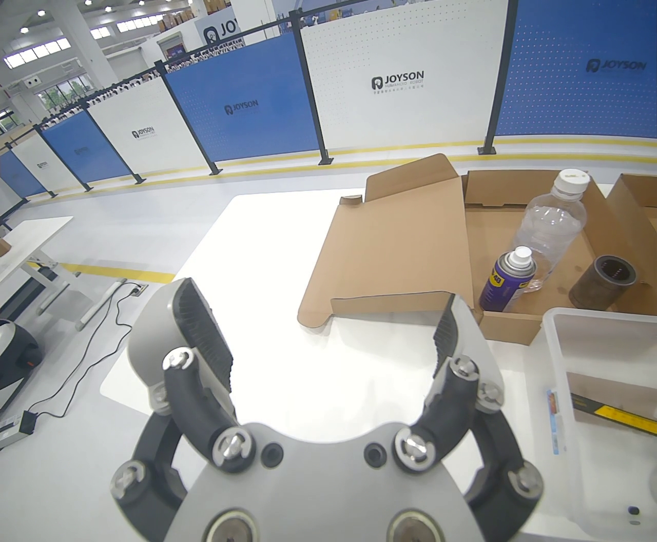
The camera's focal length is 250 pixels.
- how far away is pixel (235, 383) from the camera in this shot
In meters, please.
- Approximately 0.38 m
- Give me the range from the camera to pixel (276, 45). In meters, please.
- Approximately 1.89 m
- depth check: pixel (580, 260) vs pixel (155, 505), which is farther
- Pixel (580, 260)
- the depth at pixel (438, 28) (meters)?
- Approximately 1.56 m
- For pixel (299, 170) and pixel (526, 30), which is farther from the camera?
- Pixel (299, 170)
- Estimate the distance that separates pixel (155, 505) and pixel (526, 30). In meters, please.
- Approximately 2.58 m
